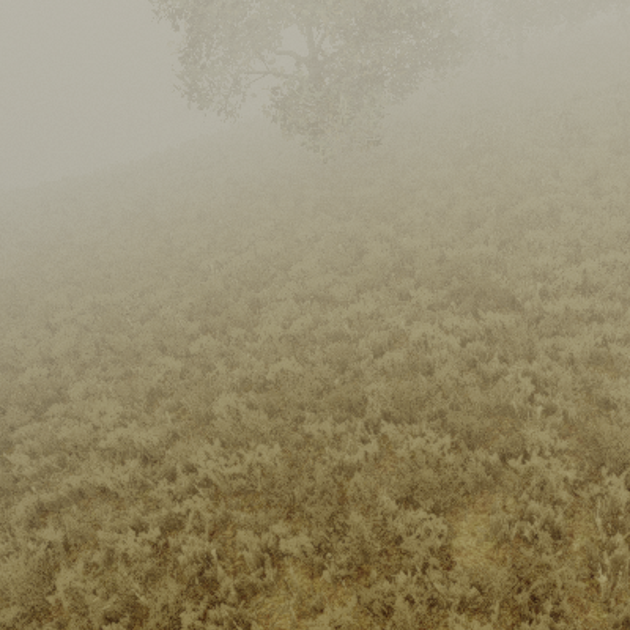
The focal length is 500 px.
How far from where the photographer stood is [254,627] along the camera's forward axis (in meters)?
4.15

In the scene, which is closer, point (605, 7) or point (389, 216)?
point (389, 216)

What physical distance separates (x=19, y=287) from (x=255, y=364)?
10783mm

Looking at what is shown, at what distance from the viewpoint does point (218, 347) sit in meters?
9.49

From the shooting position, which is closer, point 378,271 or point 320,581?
point 320,581

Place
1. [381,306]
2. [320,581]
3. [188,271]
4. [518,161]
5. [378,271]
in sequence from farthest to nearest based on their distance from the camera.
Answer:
[518,161]
[188,271]
[378,271]
[381,306]
[320,581]

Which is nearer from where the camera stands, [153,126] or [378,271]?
[378,271]

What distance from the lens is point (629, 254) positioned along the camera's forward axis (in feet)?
27.9

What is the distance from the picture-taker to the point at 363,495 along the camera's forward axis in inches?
221

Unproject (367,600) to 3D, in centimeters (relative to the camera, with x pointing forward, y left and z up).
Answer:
(428, -48, -261)

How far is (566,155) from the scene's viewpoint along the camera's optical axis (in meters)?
14.7

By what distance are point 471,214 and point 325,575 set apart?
9488mm

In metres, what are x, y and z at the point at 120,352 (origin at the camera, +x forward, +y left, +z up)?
(9.99, 3.90, -0.79)

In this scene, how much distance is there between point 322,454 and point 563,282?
5.31 meters

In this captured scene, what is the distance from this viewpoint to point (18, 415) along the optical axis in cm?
850

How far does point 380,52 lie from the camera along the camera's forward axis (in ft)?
55.8

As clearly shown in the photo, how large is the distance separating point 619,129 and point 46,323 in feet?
51.8

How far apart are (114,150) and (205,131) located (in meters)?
13.2

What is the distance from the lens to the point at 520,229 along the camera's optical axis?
11217 mm

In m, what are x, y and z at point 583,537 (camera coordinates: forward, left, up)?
(4.73, -2.63, -2.19)

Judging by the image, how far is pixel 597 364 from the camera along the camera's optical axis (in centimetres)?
695

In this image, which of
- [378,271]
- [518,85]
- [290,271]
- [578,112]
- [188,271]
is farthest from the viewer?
[518,85]

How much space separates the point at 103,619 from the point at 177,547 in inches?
40.7
